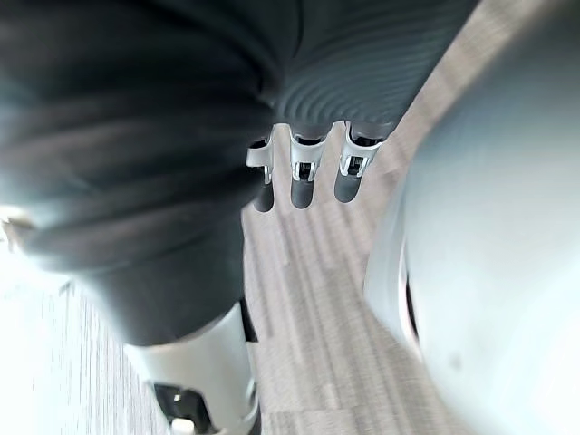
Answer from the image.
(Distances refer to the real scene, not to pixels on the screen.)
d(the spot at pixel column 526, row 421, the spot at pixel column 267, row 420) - 70.0 centimetres
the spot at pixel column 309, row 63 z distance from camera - 6.4 centimetres
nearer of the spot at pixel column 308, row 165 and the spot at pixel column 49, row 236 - The spot at pixel column 49, row 236
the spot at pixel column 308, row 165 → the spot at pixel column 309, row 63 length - 9.0 centimetres
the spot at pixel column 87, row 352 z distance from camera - 114.6 centimetres
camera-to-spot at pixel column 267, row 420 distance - 63.4 centimetres
